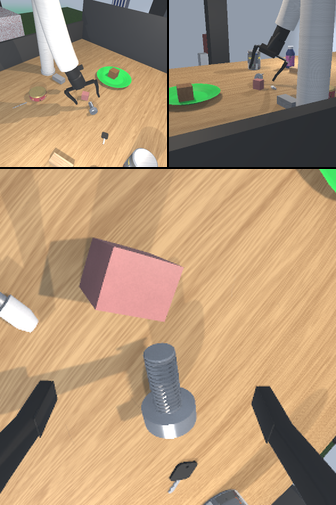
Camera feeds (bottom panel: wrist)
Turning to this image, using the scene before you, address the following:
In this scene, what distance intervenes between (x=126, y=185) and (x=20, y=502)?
257 mm

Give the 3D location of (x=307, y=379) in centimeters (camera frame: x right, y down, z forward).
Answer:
(17.7, 5.2, 32.1)

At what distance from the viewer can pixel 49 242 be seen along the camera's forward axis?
0.129 meters

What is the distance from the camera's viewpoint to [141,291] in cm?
12.3

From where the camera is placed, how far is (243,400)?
0.879 feet

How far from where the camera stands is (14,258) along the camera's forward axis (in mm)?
123

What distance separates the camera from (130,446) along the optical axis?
0.221 metres

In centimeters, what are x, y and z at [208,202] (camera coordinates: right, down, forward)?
(2.5, -8.3, 16.0)

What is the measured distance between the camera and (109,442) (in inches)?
8.19

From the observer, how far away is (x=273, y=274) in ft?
0.696

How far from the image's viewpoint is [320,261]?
0.777ft

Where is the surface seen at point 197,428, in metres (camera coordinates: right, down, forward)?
(0.028, 0.085, 0.252)

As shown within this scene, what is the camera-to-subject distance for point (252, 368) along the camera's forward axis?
0.825 ft

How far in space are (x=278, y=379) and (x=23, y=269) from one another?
0.260 m

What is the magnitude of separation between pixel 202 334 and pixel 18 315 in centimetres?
12.6
